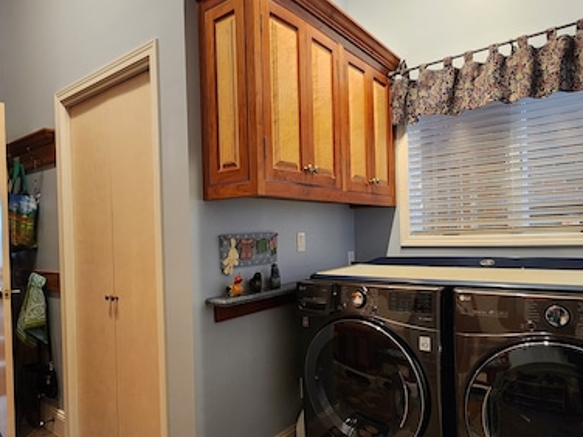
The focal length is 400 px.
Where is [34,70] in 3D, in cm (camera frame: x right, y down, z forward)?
(-165, -94, 263)

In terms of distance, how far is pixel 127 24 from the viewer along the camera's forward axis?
1.95 metres

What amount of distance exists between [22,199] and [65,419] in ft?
4.61

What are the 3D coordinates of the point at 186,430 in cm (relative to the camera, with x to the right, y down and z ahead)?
(-45, 91, 166)

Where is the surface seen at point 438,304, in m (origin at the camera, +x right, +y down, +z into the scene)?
(0.54, 0.32, 1.47)

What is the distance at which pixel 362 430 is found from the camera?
1678 millimetres

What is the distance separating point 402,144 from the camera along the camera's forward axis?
253cm

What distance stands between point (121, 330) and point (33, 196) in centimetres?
123

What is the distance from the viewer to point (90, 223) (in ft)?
7.52

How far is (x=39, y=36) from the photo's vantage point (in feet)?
8.46

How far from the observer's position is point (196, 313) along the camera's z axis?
5.34 feet

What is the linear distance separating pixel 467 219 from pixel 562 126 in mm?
653

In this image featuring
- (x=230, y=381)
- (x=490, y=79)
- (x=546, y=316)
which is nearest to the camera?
(x=546, y=316)

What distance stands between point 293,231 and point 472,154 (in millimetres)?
1129

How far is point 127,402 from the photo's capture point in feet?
6.76

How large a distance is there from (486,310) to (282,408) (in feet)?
3.90

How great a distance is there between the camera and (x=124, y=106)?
2.06 metres

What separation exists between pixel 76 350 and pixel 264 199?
1.52m

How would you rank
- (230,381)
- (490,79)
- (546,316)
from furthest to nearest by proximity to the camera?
(490,79)
(230,381)
(546,316)

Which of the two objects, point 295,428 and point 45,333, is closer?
point 295,428

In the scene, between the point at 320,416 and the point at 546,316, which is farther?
the point at 320,416

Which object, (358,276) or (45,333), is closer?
(358,276)

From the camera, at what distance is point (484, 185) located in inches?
90.5
